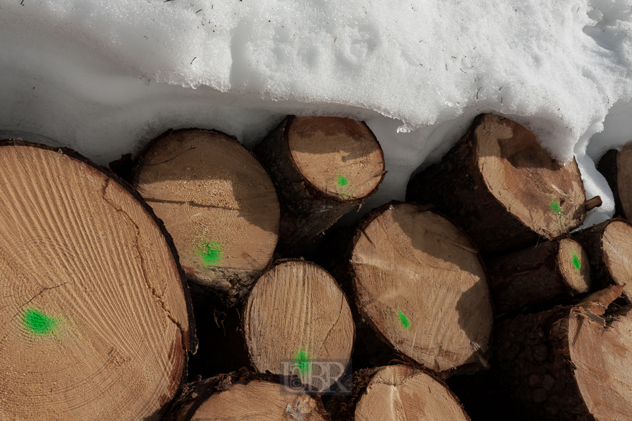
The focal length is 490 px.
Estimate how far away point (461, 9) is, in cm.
78.7
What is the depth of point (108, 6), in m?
0.530
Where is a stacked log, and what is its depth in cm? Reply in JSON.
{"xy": [422, 287], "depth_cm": 72.8}
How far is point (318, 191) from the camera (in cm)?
65.9
